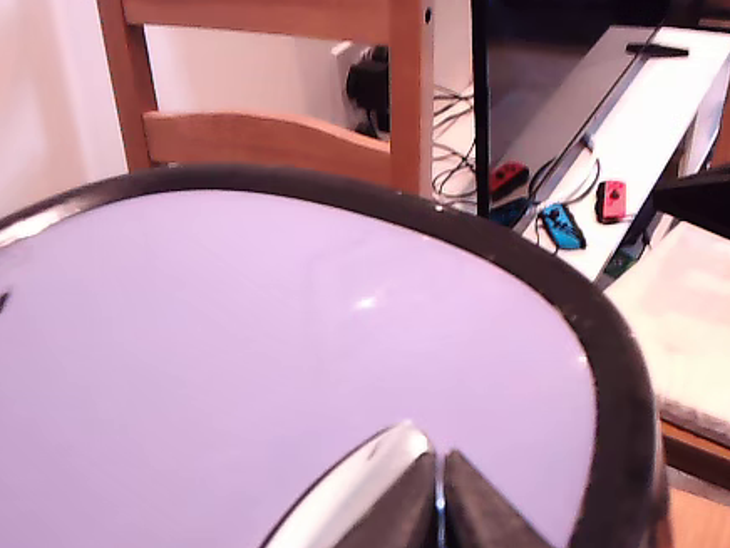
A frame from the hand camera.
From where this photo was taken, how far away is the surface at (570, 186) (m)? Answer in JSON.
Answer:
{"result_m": 0.871}
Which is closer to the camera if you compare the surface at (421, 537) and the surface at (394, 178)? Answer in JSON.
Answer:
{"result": "surface at (421, 537)"}
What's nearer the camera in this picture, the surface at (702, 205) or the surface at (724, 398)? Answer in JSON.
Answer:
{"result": "surface at (702, 205)"}
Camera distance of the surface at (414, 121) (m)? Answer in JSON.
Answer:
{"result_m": 0.555}
